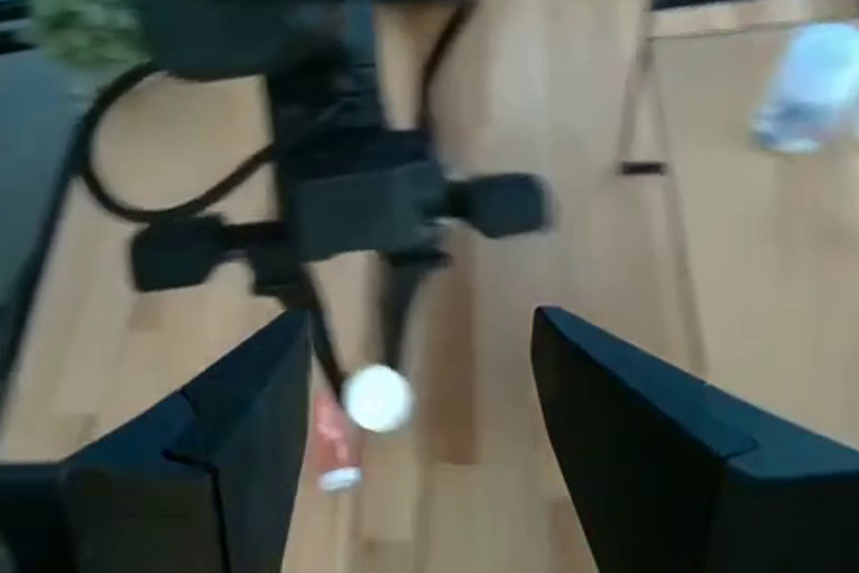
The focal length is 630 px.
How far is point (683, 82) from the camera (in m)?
0.351
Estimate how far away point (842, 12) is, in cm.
51.0
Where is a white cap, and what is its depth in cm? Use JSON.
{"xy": [380, 397], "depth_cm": 24.5}
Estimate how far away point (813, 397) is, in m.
0.269
